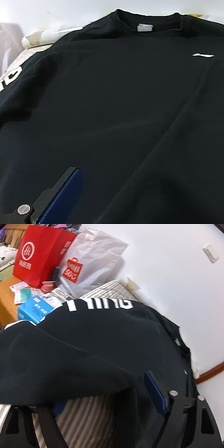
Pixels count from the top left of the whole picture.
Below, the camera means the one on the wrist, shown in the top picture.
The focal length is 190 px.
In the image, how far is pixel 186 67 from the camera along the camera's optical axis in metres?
0.333

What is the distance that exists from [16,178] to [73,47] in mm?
340

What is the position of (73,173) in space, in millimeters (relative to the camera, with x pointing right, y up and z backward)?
(-24, -35, -106)

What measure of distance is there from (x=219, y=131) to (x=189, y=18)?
0.323 m

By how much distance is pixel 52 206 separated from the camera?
3.16 inches

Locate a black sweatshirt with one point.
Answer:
(148, 96)

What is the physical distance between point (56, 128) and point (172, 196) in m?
0.185

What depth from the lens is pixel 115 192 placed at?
190 millimetres

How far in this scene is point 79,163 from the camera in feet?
0.741

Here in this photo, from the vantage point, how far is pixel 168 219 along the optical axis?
0.160 m

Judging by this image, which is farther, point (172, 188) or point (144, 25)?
point (144, 25)

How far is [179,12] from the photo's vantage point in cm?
45.9

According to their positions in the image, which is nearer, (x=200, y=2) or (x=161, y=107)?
(x=161, y=107)

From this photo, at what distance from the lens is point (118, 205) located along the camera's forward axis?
0.175m

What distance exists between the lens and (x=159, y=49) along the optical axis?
0.399 meters

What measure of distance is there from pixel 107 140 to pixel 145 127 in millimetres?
53

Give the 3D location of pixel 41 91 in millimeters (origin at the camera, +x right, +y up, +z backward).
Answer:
(-142, 40, -354)

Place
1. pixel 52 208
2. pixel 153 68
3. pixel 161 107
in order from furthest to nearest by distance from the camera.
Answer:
pixel 153 68
pixel 161 107
pixel 52 208
